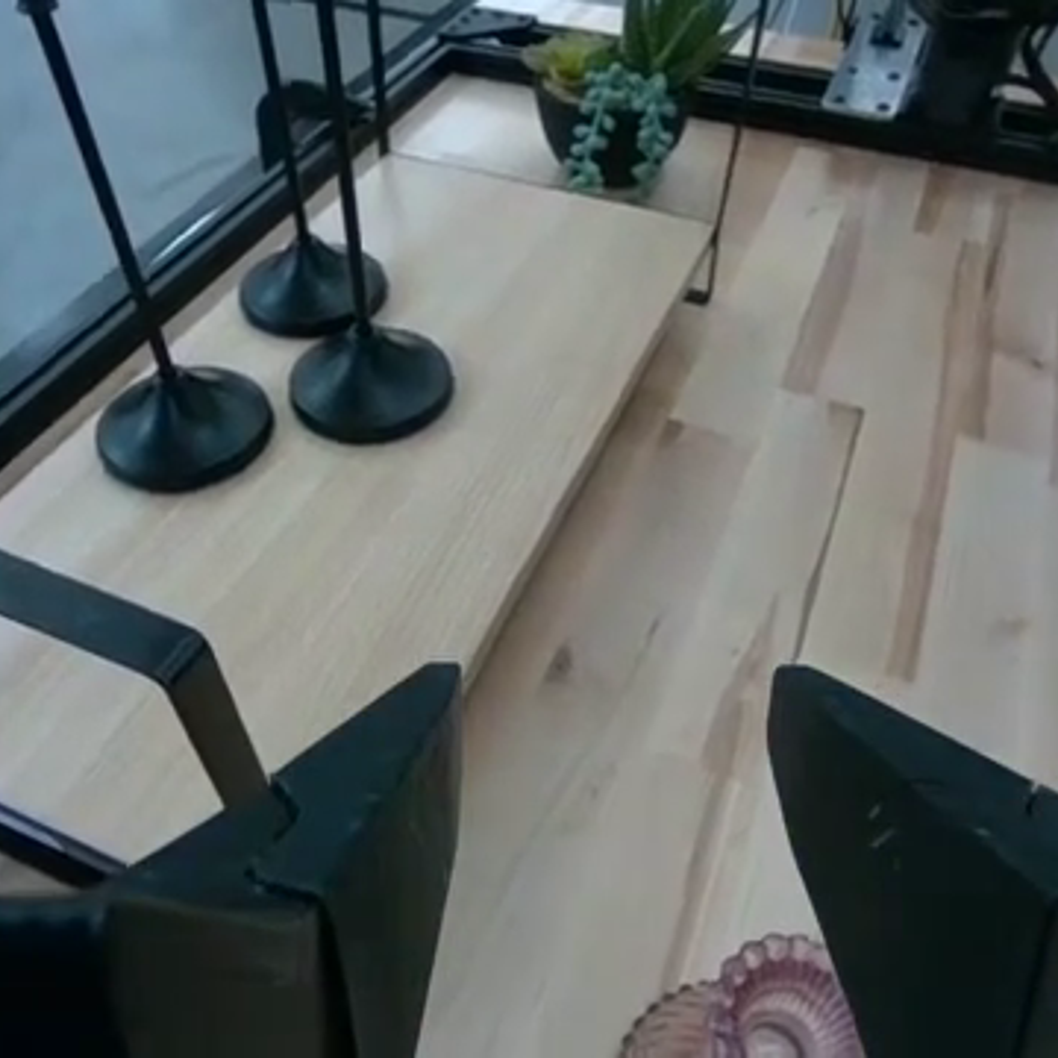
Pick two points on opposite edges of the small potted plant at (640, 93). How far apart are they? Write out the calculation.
True span ≈ 11.6 cm
Endpoints: (546, 139), (724, 54)
Apparent span = √((724 - 546)² + (139 - 54)²) = 197 px
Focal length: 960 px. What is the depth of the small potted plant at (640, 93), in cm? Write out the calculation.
Depth = focal length · true span / apparent span = 960 · 11.6 / 197 = 56.5 cm
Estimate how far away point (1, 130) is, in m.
2.407
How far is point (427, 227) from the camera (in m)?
0.513
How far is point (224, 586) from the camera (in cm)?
34.7
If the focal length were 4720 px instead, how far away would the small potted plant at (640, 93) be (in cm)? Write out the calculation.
Depth = focal length · true span / apparent span = 4720 · 11.6 / 197 = 277.9 cm
